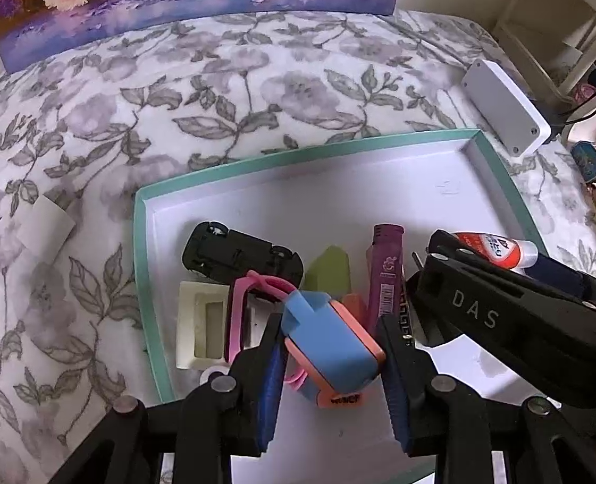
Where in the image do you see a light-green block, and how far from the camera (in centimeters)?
(330,268), 20.4 centimeters

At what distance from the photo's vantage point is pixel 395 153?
0.824ft

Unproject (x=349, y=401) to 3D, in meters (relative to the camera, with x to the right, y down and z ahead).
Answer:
(0.028, 0.090, 0.168)

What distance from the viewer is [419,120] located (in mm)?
284

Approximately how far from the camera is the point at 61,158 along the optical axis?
0.798ft

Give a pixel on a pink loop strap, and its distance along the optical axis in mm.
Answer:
(251, 300), 177 mm

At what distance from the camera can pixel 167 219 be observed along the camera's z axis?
0.740 ft

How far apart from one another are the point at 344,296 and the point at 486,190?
0.172 metres

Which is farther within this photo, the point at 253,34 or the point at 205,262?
the point at 253,34

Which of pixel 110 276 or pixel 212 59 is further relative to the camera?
pixel 212 59

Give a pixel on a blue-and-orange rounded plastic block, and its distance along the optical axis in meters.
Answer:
(330, 342), 0.097 meters

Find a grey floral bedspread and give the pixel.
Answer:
(224,98)

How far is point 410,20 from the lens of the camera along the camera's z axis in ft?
1.193

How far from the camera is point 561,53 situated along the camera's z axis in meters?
0.465

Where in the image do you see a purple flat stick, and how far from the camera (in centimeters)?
(384,268), 19.4 centimeters

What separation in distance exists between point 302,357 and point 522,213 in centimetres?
23.1

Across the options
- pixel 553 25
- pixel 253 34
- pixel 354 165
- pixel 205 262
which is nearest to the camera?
pixel 205 262

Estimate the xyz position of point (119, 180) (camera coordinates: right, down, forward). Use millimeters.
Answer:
(-148, -50, 237)

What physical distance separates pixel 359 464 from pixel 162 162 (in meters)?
0.265

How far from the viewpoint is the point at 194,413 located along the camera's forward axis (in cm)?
6.6

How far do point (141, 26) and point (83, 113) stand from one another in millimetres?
168

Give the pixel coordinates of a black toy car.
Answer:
[240, 255]

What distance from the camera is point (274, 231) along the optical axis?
0.227 metres
